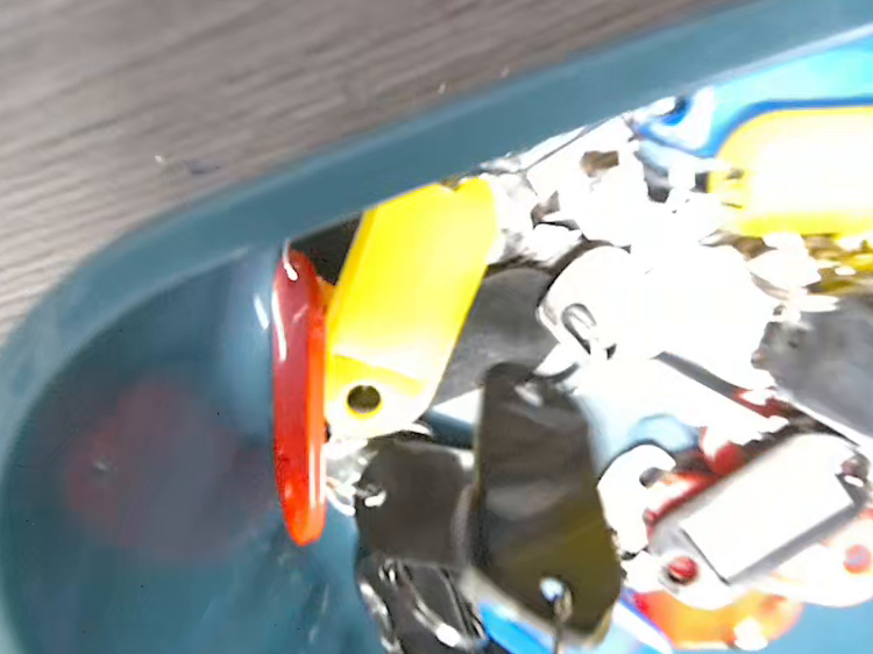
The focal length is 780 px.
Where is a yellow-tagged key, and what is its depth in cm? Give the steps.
Location: (825, 171)
Endpoints: (853, 106), (860, 232)
Span in the image = sqrt((860 - 853)**2 + (232 - 106)**2) = 126 px
True span ~ 2.0 cm
Distance from the camera = focal length * true span / span in the image = 780 * 2.0 / 126 = 12.4 cm
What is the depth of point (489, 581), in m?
0.121
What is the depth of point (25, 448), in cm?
8.5
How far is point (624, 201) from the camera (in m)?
0.134
